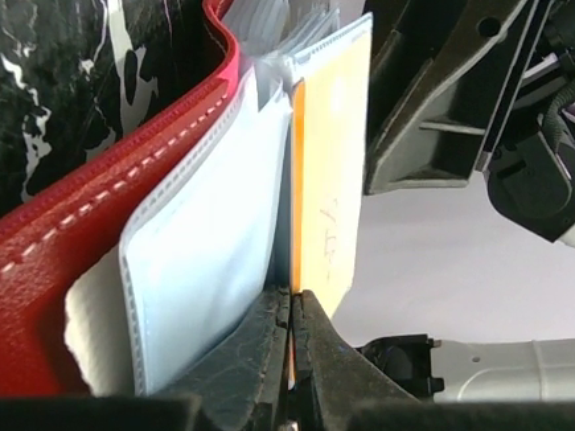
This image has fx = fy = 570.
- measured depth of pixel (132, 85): 0.108 meters
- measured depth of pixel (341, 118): 0.143 meters
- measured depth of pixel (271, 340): 0.103 meters
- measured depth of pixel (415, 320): 0.813 meters
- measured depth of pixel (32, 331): 0.066 meters
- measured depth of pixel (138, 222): 0.077 meters
